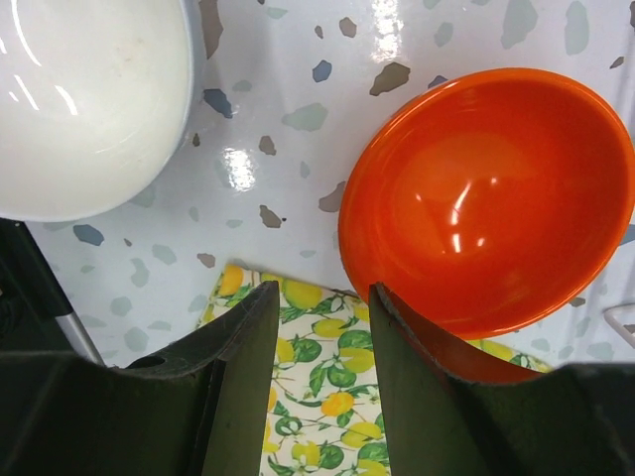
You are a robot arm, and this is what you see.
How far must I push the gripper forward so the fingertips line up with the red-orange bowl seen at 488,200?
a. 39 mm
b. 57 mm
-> b
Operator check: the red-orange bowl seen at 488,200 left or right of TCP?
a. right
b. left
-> a
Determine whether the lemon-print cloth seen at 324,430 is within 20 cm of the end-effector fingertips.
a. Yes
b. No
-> a
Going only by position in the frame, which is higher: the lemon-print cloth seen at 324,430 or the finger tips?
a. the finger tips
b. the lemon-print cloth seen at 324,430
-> a
